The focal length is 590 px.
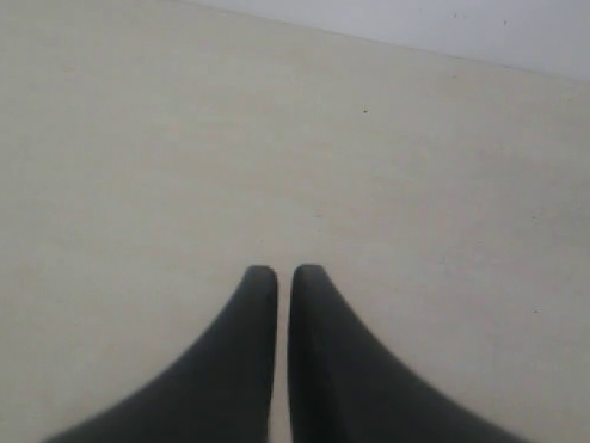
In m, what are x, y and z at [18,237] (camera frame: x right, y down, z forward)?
(-0.167, 0.009, 0.359)

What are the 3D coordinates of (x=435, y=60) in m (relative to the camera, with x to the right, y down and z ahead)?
(0.158, -0.181, 0.650)

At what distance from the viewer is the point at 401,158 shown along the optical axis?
19.10 inches

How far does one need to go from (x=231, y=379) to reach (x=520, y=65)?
26.68 inches

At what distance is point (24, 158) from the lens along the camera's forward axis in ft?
1.37

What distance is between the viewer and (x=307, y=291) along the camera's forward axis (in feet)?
0.34

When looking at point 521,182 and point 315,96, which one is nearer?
point 521,182

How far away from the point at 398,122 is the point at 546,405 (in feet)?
0.93

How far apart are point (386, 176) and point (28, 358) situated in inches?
11.06

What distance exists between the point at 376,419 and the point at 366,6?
647 millimetres

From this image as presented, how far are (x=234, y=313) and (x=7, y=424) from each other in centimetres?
22.5

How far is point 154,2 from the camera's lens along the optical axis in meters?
0.67

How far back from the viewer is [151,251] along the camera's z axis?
0.36m

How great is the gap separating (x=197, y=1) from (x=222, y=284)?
45.0cm

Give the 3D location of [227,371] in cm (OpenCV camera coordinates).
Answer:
(-0.9, 1.9, 7.7)

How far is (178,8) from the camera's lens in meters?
0.66

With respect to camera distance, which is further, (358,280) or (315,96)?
(315,96)

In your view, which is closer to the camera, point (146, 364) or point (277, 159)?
point (146, 364)

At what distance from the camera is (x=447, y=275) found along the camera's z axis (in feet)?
1.26

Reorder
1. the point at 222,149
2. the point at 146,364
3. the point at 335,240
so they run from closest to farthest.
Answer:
the point at 146,364 < the point at 335,240 < the point at 222,149

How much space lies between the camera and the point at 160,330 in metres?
0.32

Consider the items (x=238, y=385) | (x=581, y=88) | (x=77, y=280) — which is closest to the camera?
(x=238, y=385)

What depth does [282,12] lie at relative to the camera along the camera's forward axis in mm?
672
